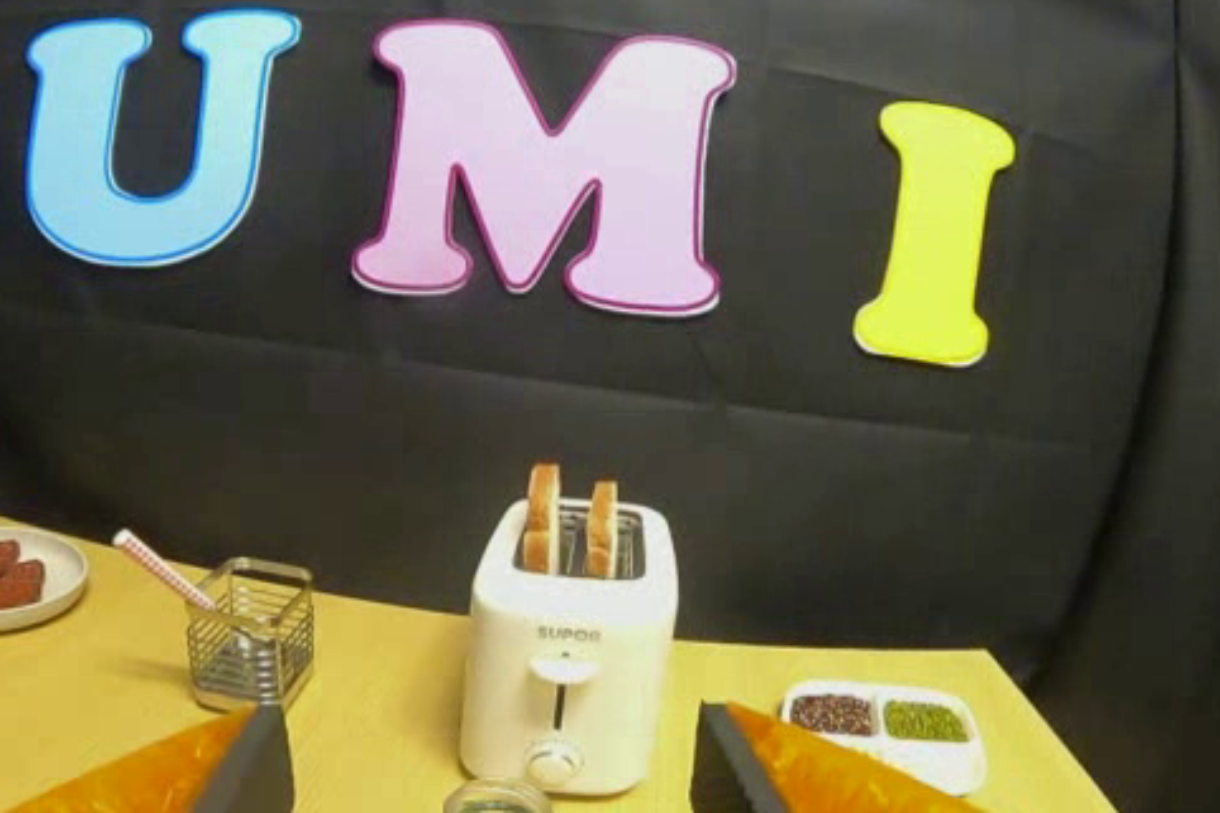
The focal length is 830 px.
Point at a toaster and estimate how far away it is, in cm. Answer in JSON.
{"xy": [568, 634], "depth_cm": 42.8}
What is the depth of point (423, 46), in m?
0.74
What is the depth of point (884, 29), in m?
0.70
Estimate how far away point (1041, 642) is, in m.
0.77
